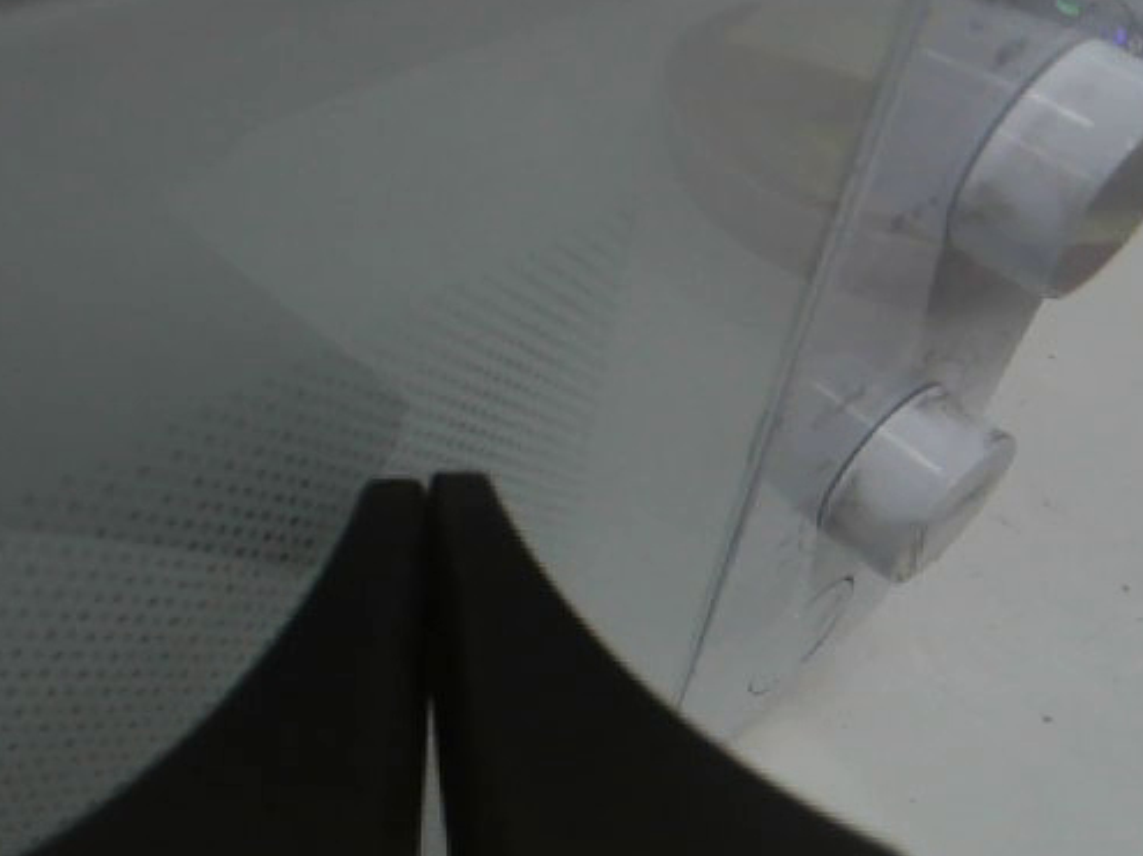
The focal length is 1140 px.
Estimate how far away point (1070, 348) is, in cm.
39.9
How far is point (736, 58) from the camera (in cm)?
12.8
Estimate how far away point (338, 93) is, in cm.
9.5
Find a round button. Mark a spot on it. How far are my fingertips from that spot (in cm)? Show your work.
Where the fingertips would meet: pixel (422, 645), depth ≈ 12.1 cm
Round button: pixel (903, 498), depth ≈ 20.7 cm
Ahead = object depth - fingertip depth = 20.7 - 12.1 = 8.6 cm
Right of the fingertips ≈ 8.7 cm
Down from the fingertips ≈ -0.4 cm
Straight-line distance = √(ahead² + right² + down²) = √(8.6² + 8.7² + (-0.4)²) = 12.2 cm
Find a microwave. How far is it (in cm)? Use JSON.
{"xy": [642, 186], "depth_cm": 13.0}
